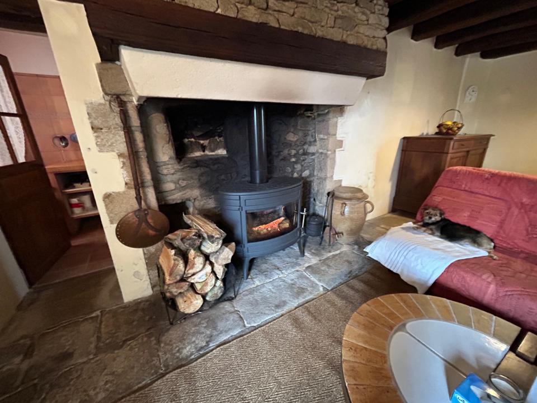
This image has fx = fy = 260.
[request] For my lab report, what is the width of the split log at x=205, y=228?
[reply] Approximately 9 centimetres
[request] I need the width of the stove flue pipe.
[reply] Approximately 12 centimetres
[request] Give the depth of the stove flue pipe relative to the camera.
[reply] Approximately 173 centimetres
